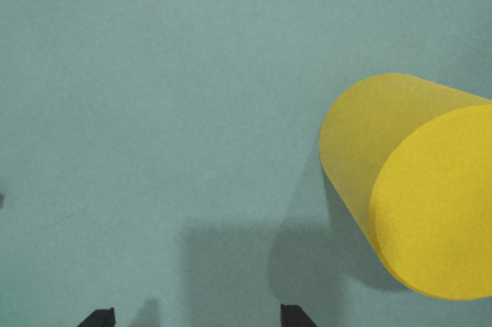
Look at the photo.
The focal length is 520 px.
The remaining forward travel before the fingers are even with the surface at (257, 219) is 67 mm.
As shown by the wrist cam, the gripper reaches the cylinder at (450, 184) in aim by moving up.
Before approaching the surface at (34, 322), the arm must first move 69 mm to the left and 47 mm down.
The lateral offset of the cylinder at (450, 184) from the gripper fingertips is 56 mm to the right.
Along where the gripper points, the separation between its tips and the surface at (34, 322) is 65 mm.
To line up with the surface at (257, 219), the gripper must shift right.
